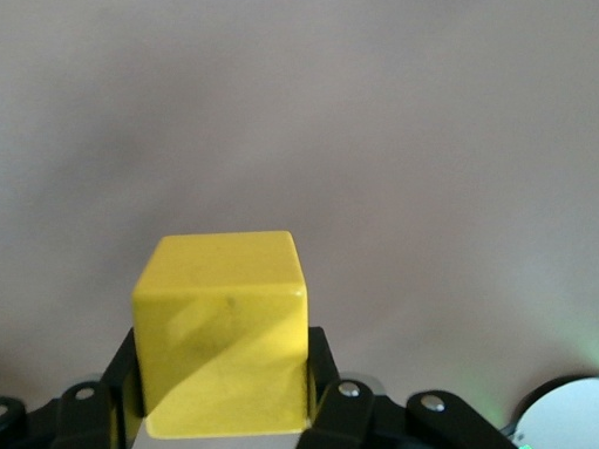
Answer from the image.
Width of the yellow block please.

Approximately 4.8 centimetres.

What depth would a depth sensor at the camera report for the yellow block?

The yellow block sits about 12.2 centimetres away.

